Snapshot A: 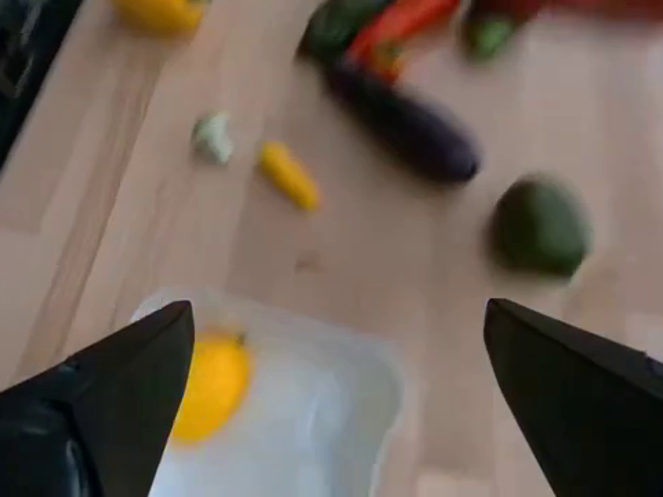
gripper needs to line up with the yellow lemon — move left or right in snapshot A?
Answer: left
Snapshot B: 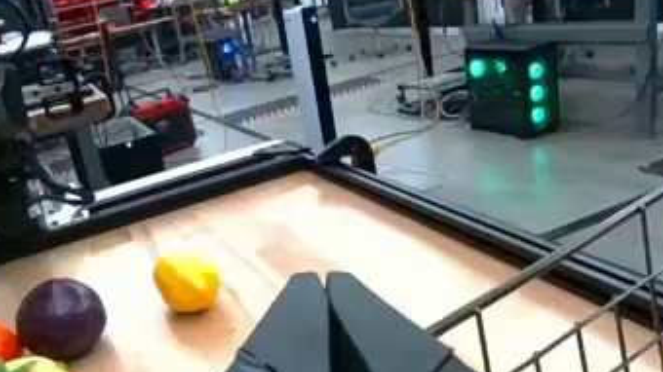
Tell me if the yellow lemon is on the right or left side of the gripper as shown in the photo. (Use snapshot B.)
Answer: left
